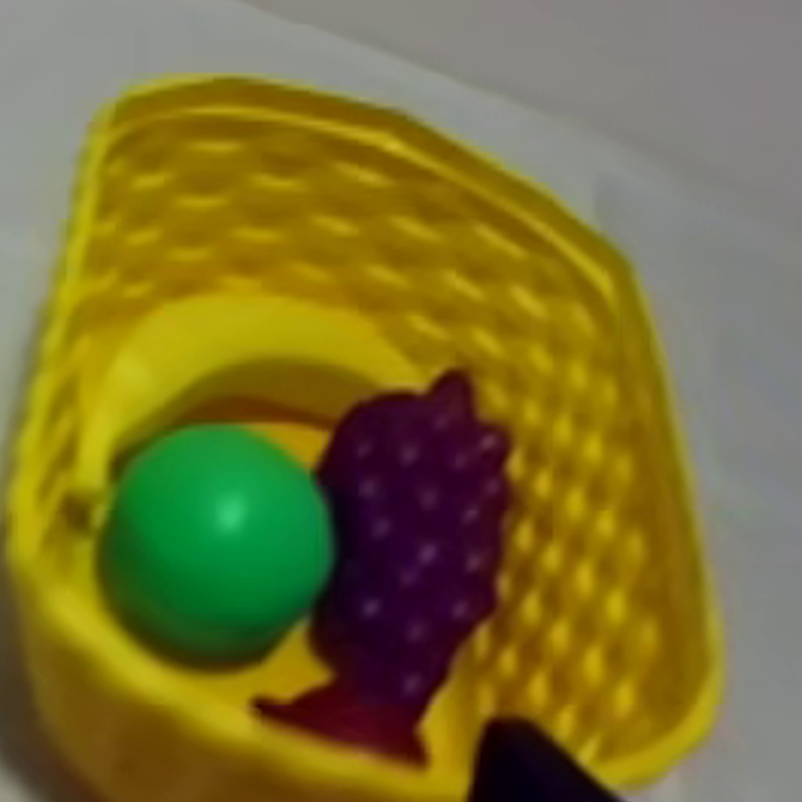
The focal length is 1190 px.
Edge to edge, how wide is the round green pear seen at [220, 542] (metres)?
approx. 0.060 m
What depth would a depth sensor at the camera report for the yellow basket seen at [624, 445] (metres)?
approx. 0.343 m
